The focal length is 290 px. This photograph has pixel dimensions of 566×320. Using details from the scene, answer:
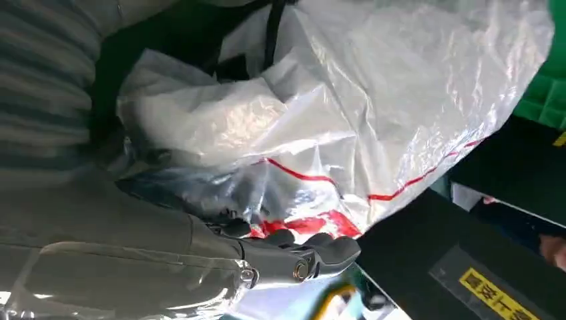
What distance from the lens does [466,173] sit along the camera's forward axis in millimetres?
530

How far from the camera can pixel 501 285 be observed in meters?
0.306

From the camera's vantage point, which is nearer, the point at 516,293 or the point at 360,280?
the point at 516,293

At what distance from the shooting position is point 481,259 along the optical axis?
32.5cm

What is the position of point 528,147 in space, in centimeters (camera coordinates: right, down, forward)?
(42.6, -2.5, 49.7)

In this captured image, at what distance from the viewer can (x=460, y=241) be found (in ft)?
1.123

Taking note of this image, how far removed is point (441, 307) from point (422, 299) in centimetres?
1.9

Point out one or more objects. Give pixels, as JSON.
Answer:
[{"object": "crinkled parcel", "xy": [334, 121]}]

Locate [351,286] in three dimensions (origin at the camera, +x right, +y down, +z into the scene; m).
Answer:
(0.127, 0.232, 0.537)

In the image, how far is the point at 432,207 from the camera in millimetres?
374

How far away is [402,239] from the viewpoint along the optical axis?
1.203 ft

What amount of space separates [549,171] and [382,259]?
335 millimetres

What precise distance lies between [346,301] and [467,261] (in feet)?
0.942

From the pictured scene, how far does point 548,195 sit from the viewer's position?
439 mm

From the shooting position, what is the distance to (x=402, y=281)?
1.118ft

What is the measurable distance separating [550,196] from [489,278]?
9.14 inches

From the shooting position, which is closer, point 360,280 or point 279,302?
point 279,302
